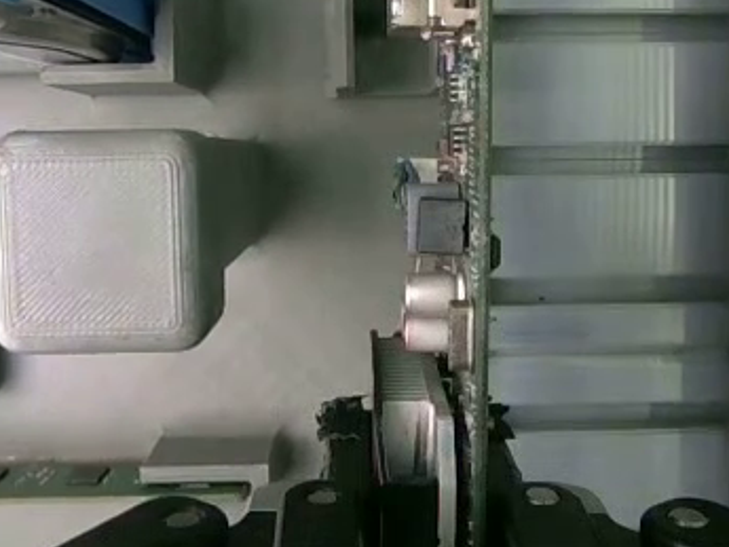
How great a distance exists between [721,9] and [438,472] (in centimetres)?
18.4

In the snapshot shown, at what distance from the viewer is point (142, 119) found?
0.785 ft

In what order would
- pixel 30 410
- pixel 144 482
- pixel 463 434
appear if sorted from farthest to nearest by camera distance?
pixel 30 410 → pixel 144 482 → pixel 463 434

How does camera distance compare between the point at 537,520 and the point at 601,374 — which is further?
the point at 601,374

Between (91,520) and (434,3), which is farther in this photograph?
(91,520)

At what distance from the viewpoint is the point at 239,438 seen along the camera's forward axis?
0.253 meters

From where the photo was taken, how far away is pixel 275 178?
0.243 m

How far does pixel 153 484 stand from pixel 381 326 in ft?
0.255

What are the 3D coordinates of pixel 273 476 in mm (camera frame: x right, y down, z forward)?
(-27, 61, 257)

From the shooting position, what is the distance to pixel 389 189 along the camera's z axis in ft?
0.800

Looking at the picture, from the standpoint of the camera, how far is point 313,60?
0.238 meters

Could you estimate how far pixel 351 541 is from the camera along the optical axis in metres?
0.099

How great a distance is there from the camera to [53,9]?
0.487ft

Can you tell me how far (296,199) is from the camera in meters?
0.244

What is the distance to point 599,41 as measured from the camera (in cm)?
24.1

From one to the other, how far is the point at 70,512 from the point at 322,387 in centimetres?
8.5

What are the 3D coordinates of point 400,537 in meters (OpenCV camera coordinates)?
(0.005, 0.038, 0.123)

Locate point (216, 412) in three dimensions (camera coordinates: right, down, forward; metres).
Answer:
(-0.044, 0.041, 0.254)

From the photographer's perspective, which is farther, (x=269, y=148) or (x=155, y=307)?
(x=269, y=148)

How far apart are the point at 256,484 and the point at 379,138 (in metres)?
0.103

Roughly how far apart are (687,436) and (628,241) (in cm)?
6.3

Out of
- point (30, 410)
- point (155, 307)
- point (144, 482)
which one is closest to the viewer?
point (155, 307)

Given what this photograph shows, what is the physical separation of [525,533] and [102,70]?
15.1 cm
